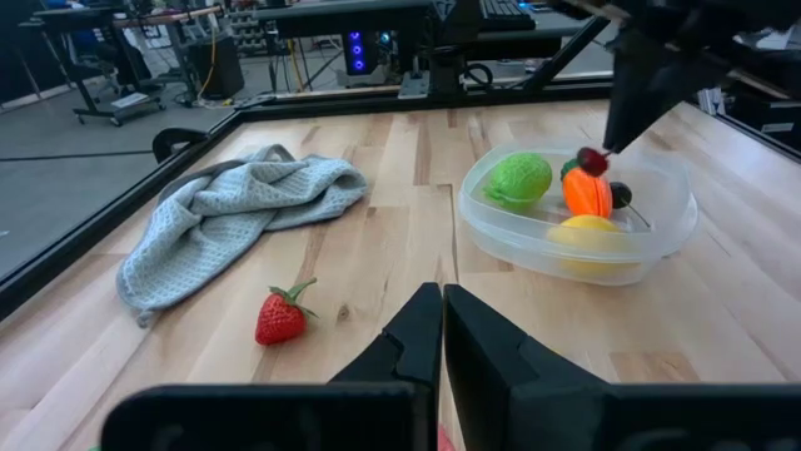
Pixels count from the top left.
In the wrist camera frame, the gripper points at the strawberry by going down.
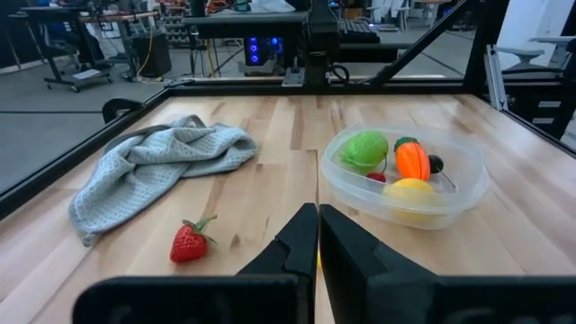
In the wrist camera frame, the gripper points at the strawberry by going down.
